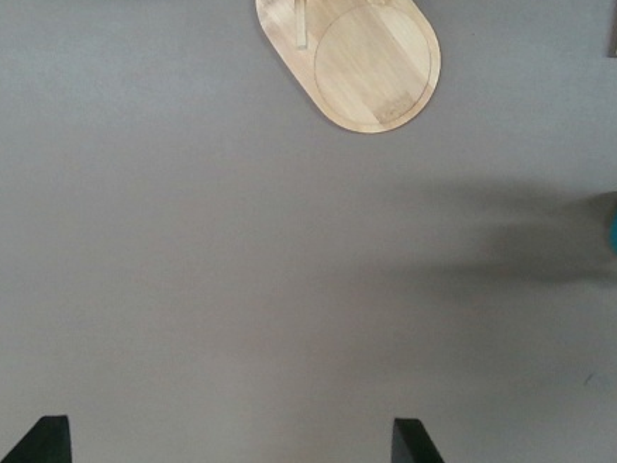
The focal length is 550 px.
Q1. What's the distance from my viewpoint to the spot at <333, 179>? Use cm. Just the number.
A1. 60.4

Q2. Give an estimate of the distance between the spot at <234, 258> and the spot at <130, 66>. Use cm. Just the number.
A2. 23.7

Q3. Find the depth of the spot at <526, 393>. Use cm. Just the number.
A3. 66.0

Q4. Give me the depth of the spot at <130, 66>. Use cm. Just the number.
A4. 57.4

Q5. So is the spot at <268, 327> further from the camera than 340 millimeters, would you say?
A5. yes

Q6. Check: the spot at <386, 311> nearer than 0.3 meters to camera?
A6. no

